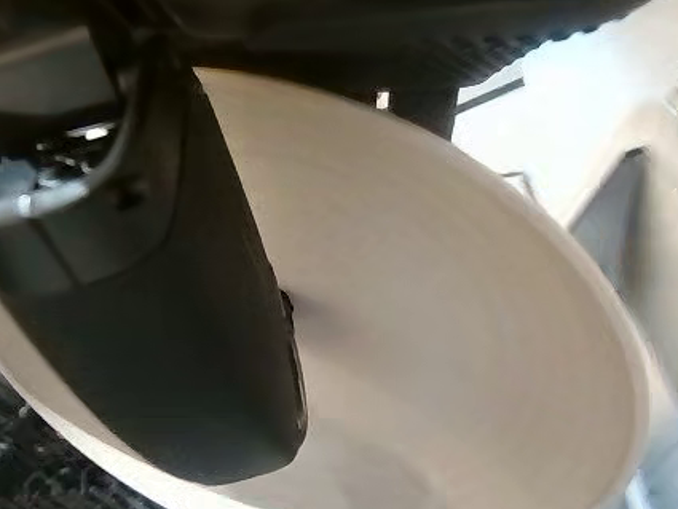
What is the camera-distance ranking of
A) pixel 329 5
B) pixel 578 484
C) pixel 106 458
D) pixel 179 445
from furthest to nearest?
1. pixel 106 458
2. pixel 578 484
3. pixel 179 445
4. pixel 329 5

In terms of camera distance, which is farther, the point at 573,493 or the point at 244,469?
the point at 573,493

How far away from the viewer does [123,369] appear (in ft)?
0.21

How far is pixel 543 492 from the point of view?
0.14m

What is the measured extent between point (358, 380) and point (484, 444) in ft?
0.13

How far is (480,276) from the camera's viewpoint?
9.4 cm

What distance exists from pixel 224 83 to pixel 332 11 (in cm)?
2.5

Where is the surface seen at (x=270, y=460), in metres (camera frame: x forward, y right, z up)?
(0.090, -0.013, -0.040)

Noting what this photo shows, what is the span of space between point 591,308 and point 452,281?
0.081 ft

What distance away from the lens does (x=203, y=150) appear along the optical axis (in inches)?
2.35

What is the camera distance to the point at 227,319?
0.07 meters

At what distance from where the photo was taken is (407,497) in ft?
0.59

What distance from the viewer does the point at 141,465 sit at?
0.20 metres

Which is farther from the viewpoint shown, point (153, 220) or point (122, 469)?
point (122, 469)

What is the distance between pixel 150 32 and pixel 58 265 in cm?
2.8

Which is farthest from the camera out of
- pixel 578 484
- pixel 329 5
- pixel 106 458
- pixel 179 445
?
pixel 106 458

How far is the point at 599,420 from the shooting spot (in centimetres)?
10.7

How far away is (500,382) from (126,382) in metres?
0.09

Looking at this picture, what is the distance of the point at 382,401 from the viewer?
0.15m

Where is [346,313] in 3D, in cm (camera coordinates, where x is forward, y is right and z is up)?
(12.9, 0.2, -1.6)

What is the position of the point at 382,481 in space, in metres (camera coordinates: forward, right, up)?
(0.179, 0.016, -0.085)

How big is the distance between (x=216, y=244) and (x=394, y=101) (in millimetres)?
39
